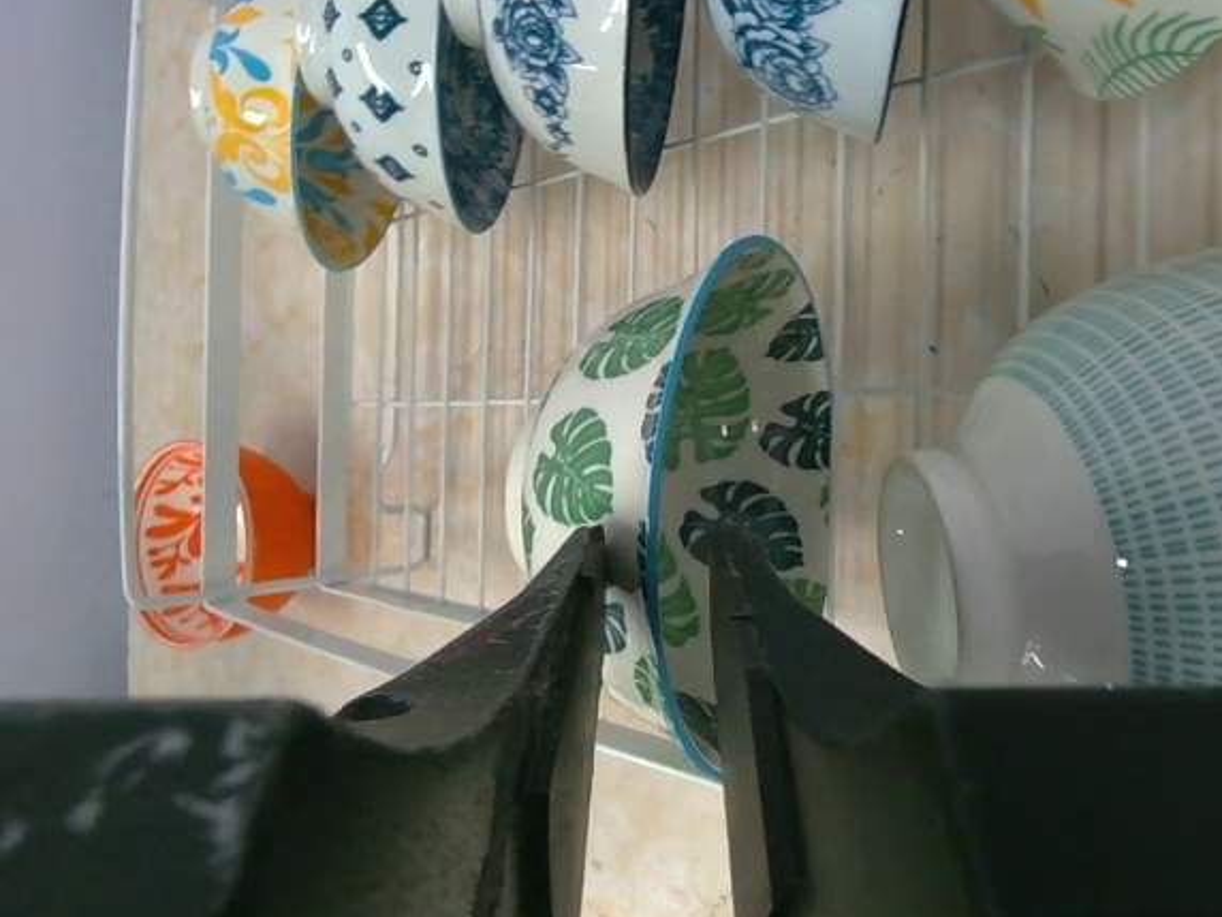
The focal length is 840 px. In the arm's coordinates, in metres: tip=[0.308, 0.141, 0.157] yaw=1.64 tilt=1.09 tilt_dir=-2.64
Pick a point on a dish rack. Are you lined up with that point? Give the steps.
Dish rack: at (1009, 191)
Where the gripper would land if lowered vertically: (662, 546)
Gap right in the picture ≈ 0.019 m
Gap up in the picture ≈ 0.101 m
Picture right, in the arm's axes = (cos(yaw), sin(yaw)) = (cos(1.64), sin(1.64)) = (-0.069, 0.998)
Picture up, in the arm's axes = (-sin(yaw), cos(yaw)) = (-0.998, -0.069)
Move = gap right × picture right + gap up × picture up = 0.019 × (-0.069, 0.998) + 0.101 × (-0.998, -0.069) = (-0.102, 0.012) m
Target = tip + move = (0.308, 0.141) + (-0.102, 0.012) = (0.206, 0.153) m
Distance to move = √((-0.102)² + 0.012²) = 0.103 m
Lined up (within 0.02 m)? 0.103 ≥ 0.02, so no
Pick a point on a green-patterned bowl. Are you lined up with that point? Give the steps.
Green-patterned bowl: at (723, 387)
Where the gripper would land if lowered vertically: (662, 546)
Gap right in the picture ≈ -0.039 m (as if seen from straight overhead; perspective puts the point's pixel right of the landing spot)
Gap up in the picture ≈ 0.038 m
Picture right, in the arm's axes = (cos(yaw), sin(yaw)) = (cos(1.64), sin(1.64)) = (-0.069, 0.998)
Picture up, in the arm's axes = (-sin(yaw), cos(yaw)) = (-0.998, -0.069)
Move = gap right × picture right + gap up × picture up = -0.039 × (-0.069, 0.998) + 0.038 × (-0.998, -0.069) = (-0.035, -0.042) m
Target = tip + move = (0.308, 0.141) + (-0.035, -0.042) = (0.273, 0.099) m
Distance to move = √((-0.035)² + (-0.042)²) = 0.055 m
Lined up (within 0.02 m)? 0.055 ≥ 0.02, so no
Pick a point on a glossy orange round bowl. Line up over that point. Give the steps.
Glossy orange round bowl: at (272, 505)
Where the gripper would land if lowered vertically: (662, 546)
Gap right in the picture ≈ -0.355 m
Gap up in the picture ≈ -0.002 m
Picture right, in the arm's axes = (cos(yaw), sin(yaw)) = (cos(1.64), sin(1.64)) = (-0.069, 0.998)
Picture up, in the arm's axes = (-sin(yaw), cos(yaw)) = (-0.998, -0.069)
Move = gap right × picture right + gap up × picture up = -0.355 × (-0.069, 0.998) + (-0.002) × (-0.998, -0.069) = (0.026, -0.354) m
Target = tip + move = (0.308, 0.141) + (0.026, -0.354) = (0.334, -0.213) m
Distance to move = √(0.026² + (-0.354)²) = 0.355 m
Lined up before the move (within 0.02 m)? 0.355 ≥ 0.02, so no
